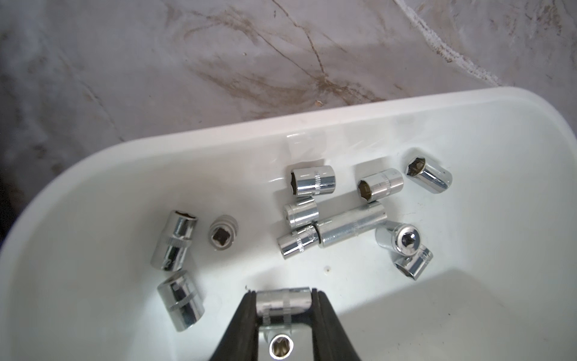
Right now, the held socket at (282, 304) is 1.4 cm from the gripper tips.
